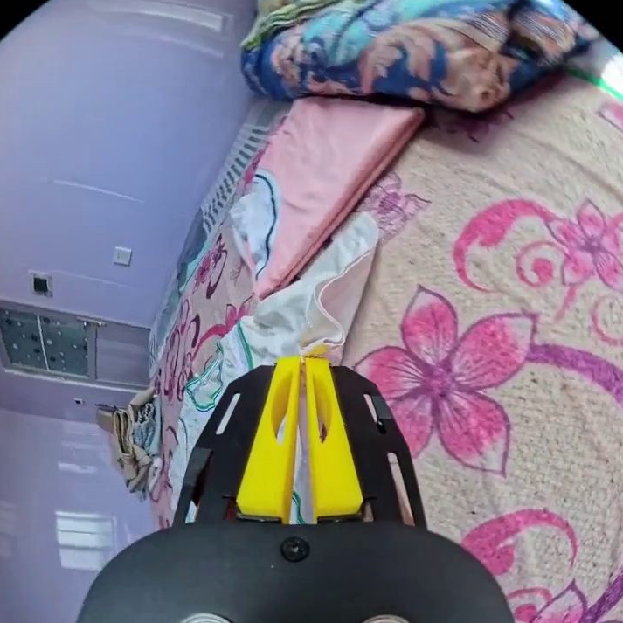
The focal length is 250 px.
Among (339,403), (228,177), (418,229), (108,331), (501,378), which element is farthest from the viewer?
(108,331)

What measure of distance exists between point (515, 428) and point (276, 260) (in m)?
0.29

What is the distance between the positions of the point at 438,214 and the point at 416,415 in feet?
0.52

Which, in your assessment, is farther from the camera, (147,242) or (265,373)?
(147,242)

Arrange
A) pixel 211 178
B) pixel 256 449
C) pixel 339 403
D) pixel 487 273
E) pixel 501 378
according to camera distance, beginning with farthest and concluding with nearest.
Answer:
1. pixel 211 178
2. pixel 487 273
3. pixel 501 378
4. pixel 339 403
5. pixel 256 449

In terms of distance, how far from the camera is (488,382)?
0.12 meters

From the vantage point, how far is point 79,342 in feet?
4.48

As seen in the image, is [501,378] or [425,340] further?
[425,340]

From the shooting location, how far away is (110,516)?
1.36 metres

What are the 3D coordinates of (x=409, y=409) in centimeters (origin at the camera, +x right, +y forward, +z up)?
(6.8, 15.3, -6.5)

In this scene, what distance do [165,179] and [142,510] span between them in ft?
9.71

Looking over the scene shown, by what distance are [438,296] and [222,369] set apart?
35.5 centimetres

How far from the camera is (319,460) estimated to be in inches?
2.51

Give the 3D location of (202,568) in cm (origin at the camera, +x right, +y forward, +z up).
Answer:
(-2.2, 2.8, -5.1)

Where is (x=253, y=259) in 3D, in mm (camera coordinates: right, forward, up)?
(-86, 367, 79)

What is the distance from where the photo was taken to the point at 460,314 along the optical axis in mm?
149

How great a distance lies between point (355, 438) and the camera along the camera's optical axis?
71mm

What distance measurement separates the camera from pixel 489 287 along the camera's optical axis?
13.8cm

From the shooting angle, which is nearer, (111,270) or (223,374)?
(223,374)

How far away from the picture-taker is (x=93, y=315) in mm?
1294

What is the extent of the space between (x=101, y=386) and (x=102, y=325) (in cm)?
77.7

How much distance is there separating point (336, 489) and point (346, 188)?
0.861 feet

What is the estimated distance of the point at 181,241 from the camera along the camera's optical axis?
1.26 metres
